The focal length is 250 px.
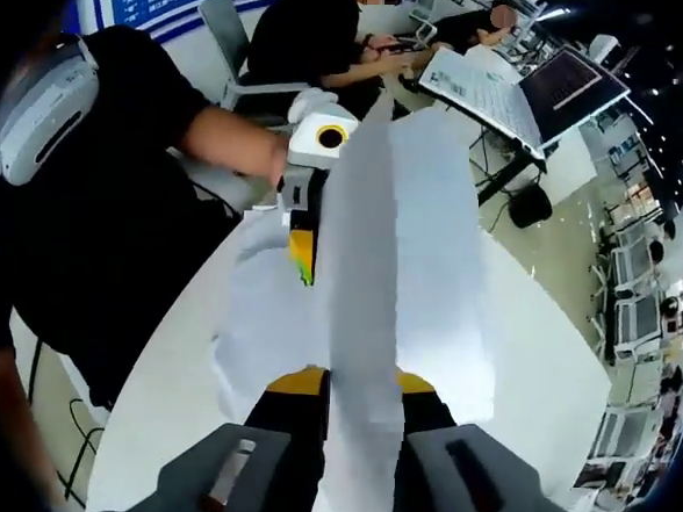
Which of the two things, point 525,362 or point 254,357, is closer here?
point 254,357

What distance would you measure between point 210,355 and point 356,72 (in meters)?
0.862

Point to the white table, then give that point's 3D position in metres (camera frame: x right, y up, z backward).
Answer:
[534,360], at (0.358, -0.195, -0.317)

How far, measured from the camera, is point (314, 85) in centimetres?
68.8

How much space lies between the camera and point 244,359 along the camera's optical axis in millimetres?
251

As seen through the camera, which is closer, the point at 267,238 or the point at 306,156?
the point at 306,156

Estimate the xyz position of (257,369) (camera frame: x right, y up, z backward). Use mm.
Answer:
(-98, -131, -249)

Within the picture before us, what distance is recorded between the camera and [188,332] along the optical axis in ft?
0.808

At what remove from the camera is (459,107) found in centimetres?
30.7

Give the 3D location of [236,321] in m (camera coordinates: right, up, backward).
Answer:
(-0.125, -0.077, -0.265)

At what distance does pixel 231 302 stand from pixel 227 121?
27.8 centimetres

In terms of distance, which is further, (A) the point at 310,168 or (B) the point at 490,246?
(B) the point at 490,246

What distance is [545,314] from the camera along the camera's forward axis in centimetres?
35.6

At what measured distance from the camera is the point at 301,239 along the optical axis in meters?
0.207

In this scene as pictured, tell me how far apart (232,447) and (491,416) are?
0.403 metres

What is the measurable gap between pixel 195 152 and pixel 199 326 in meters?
0.282

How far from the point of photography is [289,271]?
29.9 cm

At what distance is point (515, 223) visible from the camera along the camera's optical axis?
1495mm
